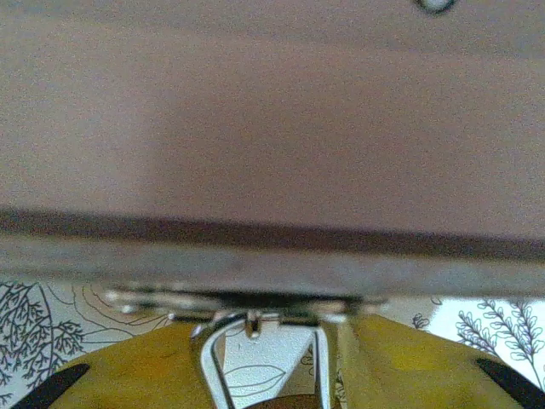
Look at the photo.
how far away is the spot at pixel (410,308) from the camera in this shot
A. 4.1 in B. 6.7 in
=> A. 4.1 in
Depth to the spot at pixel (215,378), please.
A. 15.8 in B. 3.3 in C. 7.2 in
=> B. 3.3 in
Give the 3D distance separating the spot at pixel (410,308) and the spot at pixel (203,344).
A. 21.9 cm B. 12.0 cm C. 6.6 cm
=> C. 6.6 cm
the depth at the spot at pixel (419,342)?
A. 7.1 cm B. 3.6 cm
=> A. 7.1 cm
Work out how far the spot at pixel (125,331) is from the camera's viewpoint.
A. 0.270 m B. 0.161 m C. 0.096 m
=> C. 0.096 m
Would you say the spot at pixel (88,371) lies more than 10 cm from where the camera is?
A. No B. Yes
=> A. No
